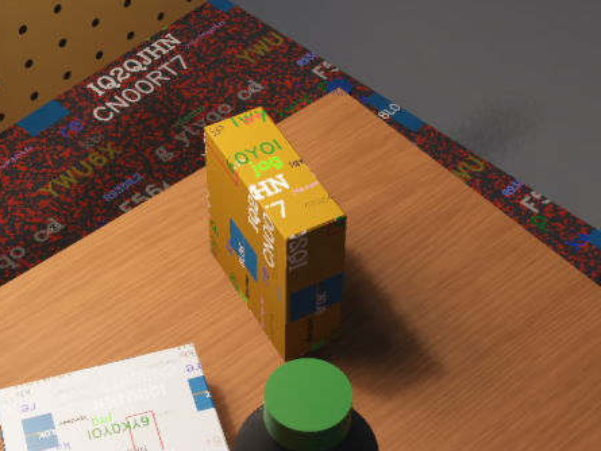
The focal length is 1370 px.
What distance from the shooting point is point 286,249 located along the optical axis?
56.2cm

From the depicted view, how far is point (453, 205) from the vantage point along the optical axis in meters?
0.687

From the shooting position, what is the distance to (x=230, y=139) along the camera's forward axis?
1.953 feet

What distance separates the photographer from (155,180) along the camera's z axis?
114.5 centimetres

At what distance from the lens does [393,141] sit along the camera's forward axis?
0.717 metres
